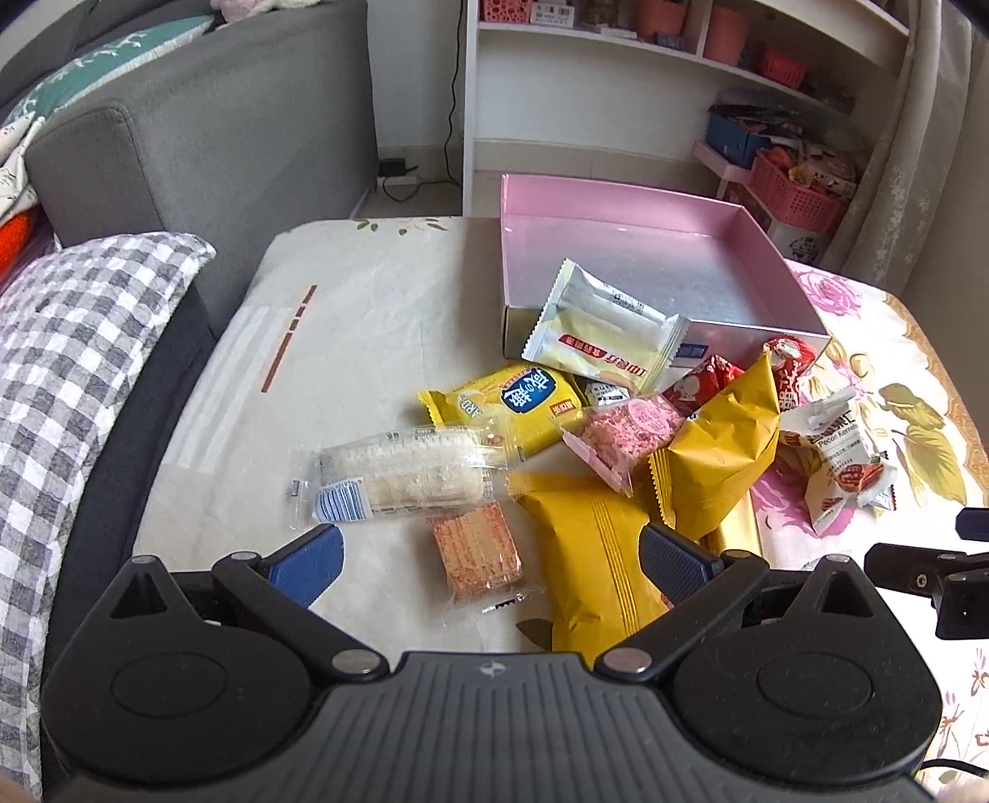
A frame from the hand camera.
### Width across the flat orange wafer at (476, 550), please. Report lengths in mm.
35 millimetres

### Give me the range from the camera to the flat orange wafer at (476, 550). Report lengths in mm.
Somewhere near 211 millimetres.

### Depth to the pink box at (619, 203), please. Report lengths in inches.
15.6 inches or so.

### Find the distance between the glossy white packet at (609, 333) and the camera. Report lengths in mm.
It's 259 millimetres away.

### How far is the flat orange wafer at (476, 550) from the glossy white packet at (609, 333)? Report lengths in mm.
It comes to 144 millimetres.

